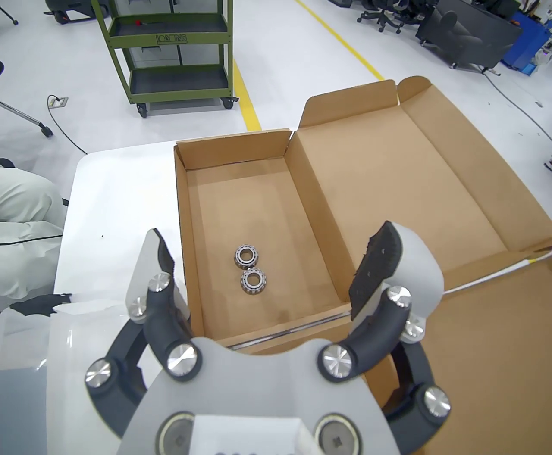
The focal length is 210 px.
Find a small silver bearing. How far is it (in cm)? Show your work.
Pixel: (253, 278)
Opposite edges: (253, 267), (253, 294)
Apparent size = 294 - 267 = 27 px
Real size ≈ 3.7 cm
Depth = focal length · real size / apparent size = 210 · 3.7 / 27 = 28.8 cm
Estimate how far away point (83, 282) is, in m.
0.295
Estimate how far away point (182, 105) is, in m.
1.378
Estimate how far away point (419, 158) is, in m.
0.317
